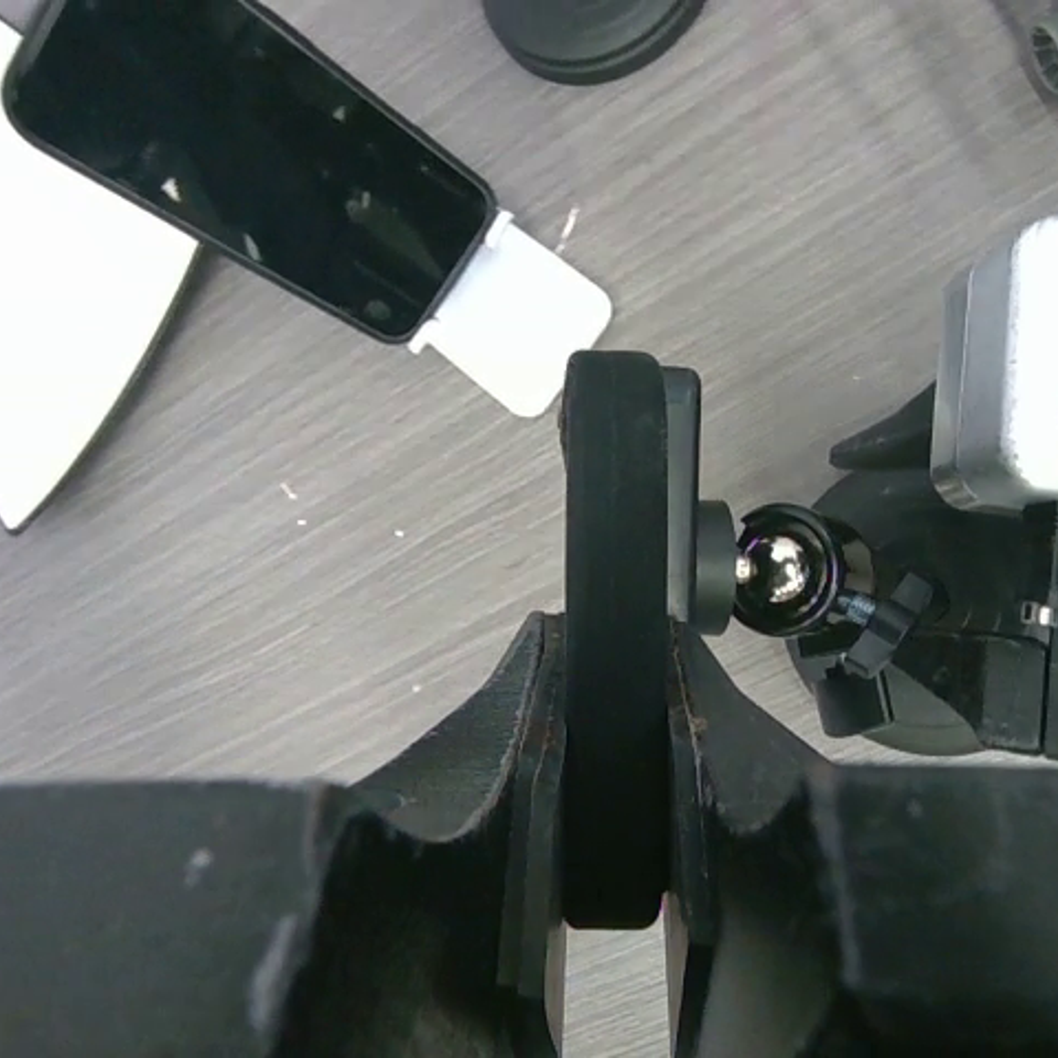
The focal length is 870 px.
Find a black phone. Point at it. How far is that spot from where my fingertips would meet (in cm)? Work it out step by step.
Where the fingertips would meet: pixel (615, 639), depth ≈ 14.9 cm
Black phone: pixel (199, 109), depth ≈ 27.1 cm
Forward = object depth - fingertip depth = 27.1 - 14.9 = 12.2 cm
Right of the fingertips ≈ -13.5 cm
Down from the fingertips ≈ -15.3 cm
Distance = √(forward² + right² + down²) = √(12.2² + (-13.5)² + (-15.3)²) = 23.8 cm
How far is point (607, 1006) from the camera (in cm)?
37.0
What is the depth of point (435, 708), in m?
0.400
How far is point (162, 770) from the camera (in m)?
0.445
